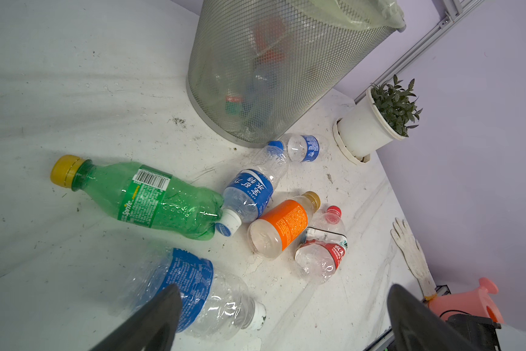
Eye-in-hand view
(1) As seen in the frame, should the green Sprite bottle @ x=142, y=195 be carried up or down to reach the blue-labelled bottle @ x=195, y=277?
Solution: Down
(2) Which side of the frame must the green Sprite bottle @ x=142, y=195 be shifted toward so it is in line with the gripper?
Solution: Right
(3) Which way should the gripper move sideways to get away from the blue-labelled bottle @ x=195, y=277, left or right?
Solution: Right
